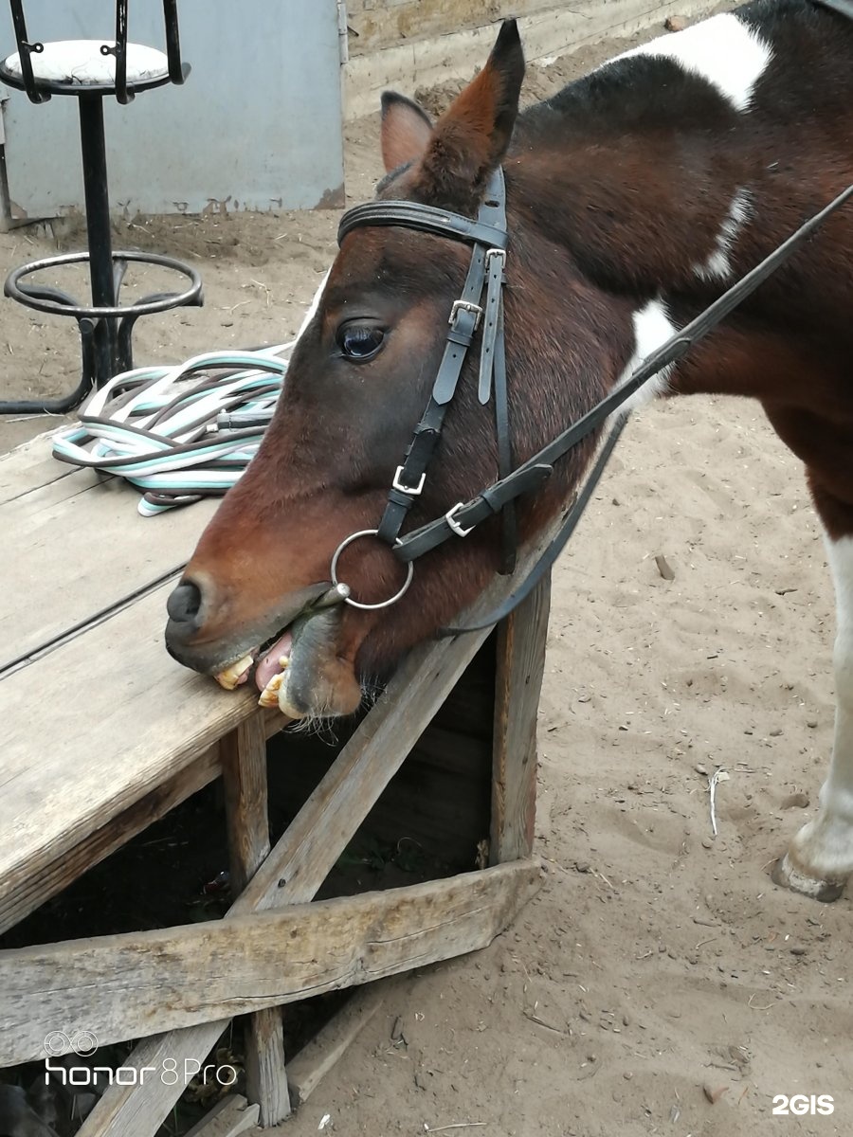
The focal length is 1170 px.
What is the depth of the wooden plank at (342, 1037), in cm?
241.2
